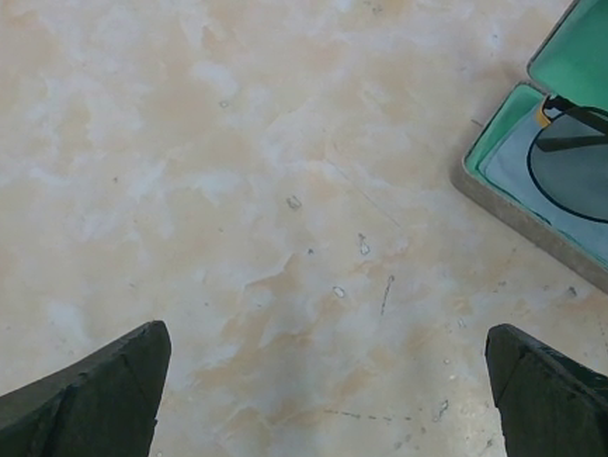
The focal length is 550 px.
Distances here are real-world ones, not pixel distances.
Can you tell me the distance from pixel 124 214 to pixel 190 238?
32 millimetres

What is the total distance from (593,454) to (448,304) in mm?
165

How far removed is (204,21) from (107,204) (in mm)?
109

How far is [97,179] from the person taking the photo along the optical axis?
0.258m

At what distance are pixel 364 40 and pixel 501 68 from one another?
0.075 meters

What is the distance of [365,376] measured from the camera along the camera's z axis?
235mm

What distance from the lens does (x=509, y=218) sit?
26.0 centimetres

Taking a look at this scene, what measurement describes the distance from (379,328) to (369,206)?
0.193ft

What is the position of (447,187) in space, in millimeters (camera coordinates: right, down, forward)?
(70, -20, 269)

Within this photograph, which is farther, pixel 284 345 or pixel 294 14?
pixel 294 14

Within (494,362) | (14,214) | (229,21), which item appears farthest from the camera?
(229,21)

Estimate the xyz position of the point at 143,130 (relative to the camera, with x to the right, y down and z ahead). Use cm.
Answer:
(-7.6, -4.7, 26.8)

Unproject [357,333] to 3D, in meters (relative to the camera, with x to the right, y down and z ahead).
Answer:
(0.024, 0.047, 0.242)

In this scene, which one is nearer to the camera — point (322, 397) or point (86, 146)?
point (322, 397)

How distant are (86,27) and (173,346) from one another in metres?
0.168

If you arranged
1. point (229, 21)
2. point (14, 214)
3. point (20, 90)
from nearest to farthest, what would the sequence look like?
point (14, 214)
point (20, 90)
point (229, 21)

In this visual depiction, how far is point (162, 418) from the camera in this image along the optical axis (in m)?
0.224

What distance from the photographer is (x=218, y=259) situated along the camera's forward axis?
9.80 inches

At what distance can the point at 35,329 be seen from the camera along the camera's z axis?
0.233m

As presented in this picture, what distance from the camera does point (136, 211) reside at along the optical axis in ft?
0.833

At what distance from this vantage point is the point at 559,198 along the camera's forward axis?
241mm

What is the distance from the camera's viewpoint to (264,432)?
225mm

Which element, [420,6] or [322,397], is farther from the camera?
[420,6]
